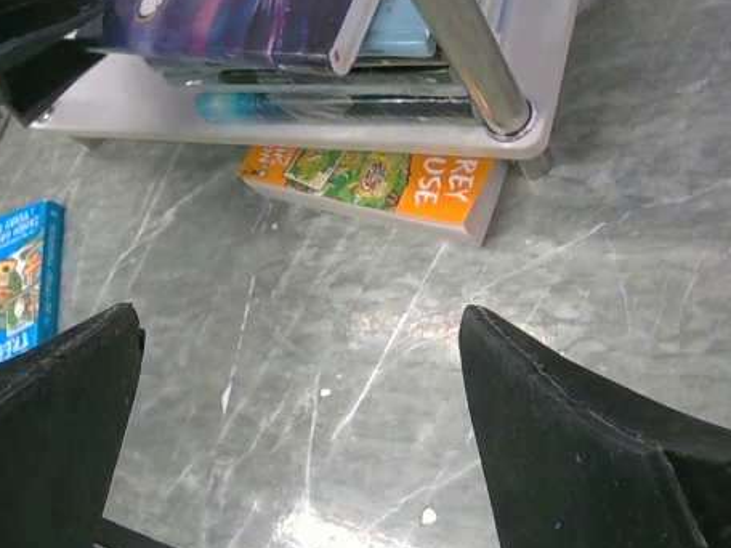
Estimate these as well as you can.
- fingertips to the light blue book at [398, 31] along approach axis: 19.3 cm
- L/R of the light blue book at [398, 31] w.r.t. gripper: right
